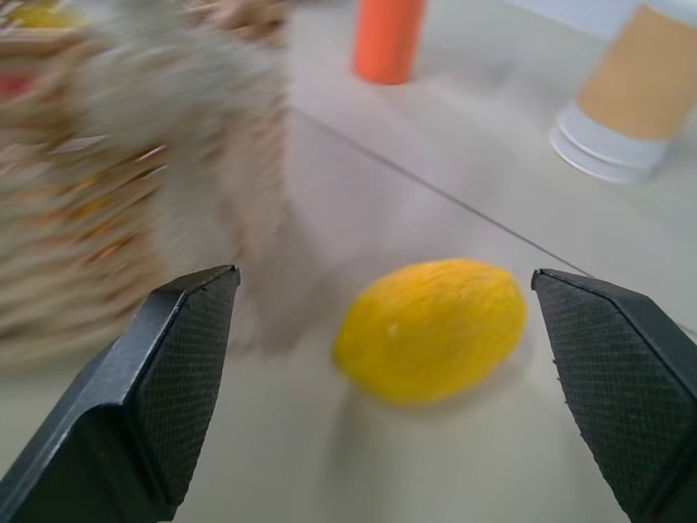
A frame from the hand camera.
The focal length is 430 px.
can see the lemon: YES
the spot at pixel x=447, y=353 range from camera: 14 cm
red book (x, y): can't see any red book
